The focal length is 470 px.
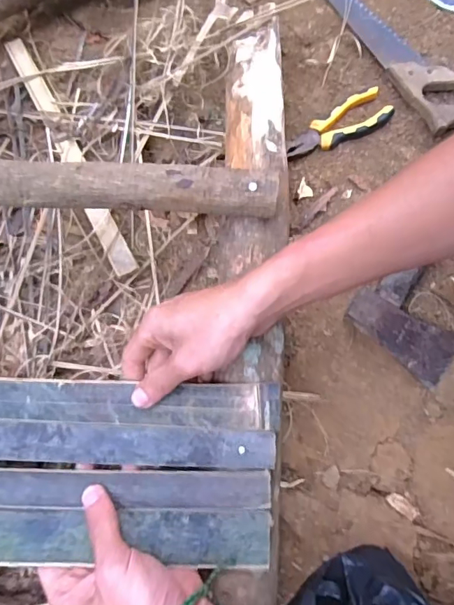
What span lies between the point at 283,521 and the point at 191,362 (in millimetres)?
224

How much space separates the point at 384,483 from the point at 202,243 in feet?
1.043

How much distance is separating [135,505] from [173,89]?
1.473ft

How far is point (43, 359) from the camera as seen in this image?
531 millimetres

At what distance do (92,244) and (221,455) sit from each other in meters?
0.291

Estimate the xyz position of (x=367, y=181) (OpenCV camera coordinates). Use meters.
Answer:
(0.180, -0.158, 0.570)

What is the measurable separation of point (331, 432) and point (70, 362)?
0.926 ft

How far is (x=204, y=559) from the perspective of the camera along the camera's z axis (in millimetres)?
390

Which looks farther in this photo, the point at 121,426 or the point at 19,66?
the point at 19,66

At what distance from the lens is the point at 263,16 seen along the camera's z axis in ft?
1.670

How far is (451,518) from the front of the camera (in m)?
0.493

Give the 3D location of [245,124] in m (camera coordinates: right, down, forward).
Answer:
(0.021, -0.190, 0.470)

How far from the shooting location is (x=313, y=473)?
0.506 meters

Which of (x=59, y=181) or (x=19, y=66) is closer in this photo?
(x=59, y=181)

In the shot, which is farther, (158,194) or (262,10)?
(262,10)

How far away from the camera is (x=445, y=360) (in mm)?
517

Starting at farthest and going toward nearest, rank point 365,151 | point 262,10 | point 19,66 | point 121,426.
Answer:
point 19,66, point 365,151, point 262,10, point 121,426

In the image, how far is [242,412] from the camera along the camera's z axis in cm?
41.1

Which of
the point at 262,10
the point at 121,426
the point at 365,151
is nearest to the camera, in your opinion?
the point at 121,426

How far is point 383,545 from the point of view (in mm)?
495

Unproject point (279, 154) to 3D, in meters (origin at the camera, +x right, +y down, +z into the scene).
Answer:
(0.055, -0.157, 0.467)

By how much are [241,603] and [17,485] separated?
0.191m

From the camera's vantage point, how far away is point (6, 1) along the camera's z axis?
591 mm
